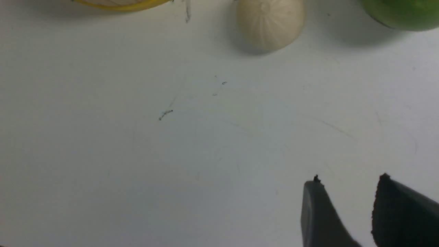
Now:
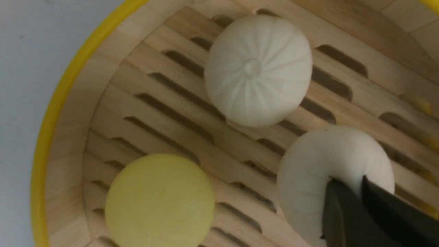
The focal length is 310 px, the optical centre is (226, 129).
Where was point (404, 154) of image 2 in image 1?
out of view
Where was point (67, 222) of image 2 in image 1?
out of view
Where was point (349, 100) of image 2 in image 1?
out of view
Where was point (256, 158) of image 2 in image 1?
out of view
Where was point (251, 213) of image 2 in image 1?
out of view
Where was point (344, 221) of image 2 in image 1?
on the gripper
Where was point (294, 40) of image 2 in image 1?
out of view
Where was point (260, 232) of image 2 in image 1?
out of view
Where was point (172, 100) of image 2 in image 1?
out of view
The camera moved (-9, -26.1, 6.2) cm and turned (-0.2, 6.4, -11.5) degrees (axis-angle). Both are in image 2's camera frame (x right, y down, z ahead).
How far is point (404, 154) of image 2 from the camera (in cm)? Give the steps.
Same point in image 1: out of view, so can't triangulate
Depth ~ 15.8 cm
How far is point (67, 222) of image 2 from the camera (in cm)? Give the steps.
Same point in image 1: out of view, so can't triangulate
Depth ~ 16.9 cm
